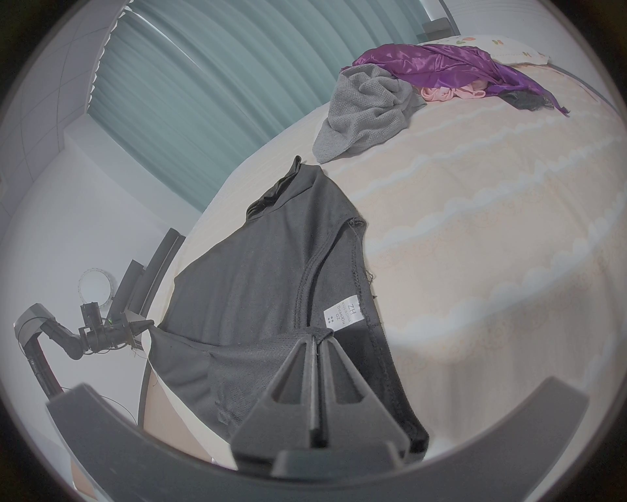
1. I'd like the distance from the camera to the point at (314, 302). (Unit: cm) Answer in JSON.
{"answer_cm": 14}
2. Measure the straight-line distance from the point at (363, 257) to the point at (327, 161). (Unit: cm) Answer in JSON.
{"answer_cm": 22}
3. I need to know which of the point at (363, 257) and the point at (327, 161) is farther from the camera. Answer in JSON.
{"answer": "point at (327, 161)"}
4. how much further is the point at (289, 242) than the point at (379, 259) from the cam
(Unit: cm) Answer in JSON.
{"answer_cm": 8}
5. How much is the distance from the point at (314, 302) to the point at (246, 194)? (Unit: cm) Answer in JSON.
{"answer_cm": 45}
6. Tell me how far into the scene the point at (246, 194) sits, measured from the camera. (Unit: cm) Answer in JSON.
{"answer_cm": 48}
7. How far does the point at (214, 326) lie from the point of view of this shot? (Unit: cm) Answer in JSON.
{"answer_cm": 21}
